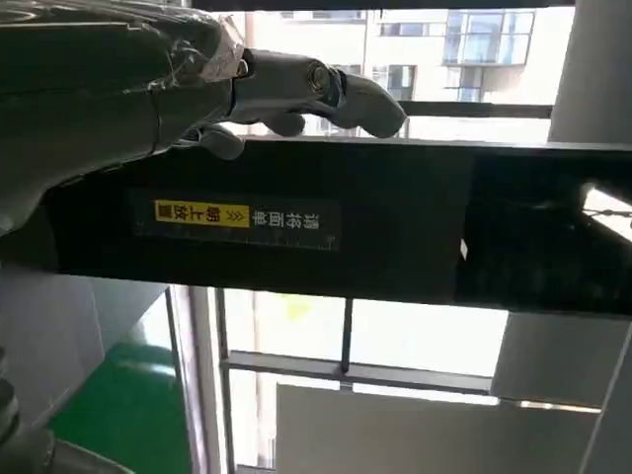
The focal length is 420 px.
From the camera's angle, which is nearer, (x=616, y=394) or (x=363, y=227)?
(x=363, y=227)

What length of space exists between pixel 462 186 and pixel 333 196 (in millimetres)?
110

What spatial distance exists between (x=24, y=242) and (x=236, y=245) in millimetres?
206

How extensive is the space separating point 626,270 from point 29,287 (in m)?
0.555

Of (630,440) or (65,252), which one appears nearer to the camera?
(65,252)

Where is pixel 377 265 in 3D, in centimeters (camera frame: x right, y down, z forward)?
(5.5, 2.6, 38.8)

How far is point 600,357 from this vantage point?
239.6cm

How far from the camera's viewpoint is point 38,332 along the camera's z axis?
42.0cm

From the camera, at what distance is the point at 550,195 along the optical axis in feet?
1.209

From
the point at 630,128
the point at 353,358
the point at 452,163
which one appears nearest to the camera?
the point at 452,163

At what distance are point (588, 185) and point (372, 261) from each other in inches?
7.47

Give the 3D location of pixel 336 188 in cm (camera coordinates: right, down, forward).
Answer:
(1.7, -4.3, 37.6)

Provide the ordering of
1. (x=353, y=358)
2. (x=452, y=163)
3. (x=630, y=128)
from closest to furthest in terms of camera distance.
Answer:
(x=452, y=163) → (x=630, y=128) → (x=353, y=358)

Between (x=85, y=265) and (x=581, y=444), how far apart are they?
3.103 metres

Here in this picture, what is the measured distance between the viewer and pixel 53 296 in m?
0.439

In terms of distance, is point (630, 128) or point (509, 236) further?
point (630, 128)

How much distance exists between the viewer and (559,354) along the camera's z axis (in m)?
2.429

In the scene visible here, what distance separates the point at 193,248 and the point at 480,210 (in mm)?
265

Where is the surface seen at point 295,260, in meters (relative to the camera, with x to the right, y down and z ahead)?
(-0.020, 0.022, 0.396)

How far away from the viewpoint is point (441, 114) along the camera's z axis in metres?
2.595

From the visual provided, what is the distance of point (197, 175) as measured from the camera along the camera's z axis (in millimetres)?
386

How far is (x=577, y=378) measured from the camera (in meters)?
2.465

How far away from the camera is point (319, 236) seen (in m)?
0.388
